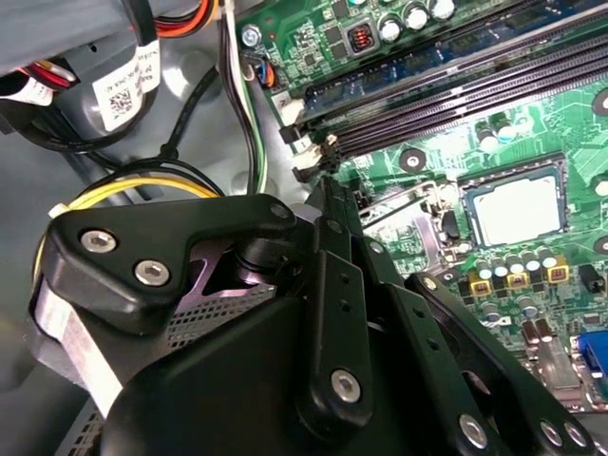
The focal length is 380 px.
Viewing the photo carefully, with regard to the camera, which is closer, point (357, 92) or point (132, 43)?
point (357, 92)

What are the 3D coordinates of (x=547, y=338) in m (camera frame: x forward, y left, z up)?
(0.209, -0.137, -0.063)

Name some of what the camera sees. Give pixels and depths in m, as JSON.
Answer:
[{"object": "motherboard", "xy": [561, 114], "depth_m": 0.147}]

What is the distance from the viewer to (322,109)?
130 mm

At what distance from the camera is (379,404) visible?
0.07 metres

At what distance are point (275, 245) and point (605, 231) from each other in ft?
0.54

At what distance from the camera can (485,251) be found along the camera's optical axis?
0.633 feet

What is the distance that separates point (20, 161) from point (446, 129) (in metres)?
0.19

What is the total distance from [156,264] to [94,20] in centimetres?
5.2

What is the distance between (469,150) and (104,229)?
145 millimetres

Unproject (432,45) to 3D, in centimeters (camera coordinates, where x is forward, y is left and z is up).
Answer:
(12.7, -4.4, 6.2)

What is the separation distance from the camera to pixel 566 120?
147mm

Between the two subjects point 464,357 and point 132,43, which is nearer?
point 464,357

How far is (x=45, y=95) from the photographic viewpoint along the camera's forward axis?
0.372 ft

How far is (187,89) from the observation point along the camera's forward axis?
0.17m

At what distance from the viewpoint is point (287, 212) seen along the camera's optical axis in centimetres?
11.5

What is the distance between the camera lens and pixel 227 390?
60mm

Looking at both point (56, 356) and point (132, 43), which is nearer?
point (56, 356)
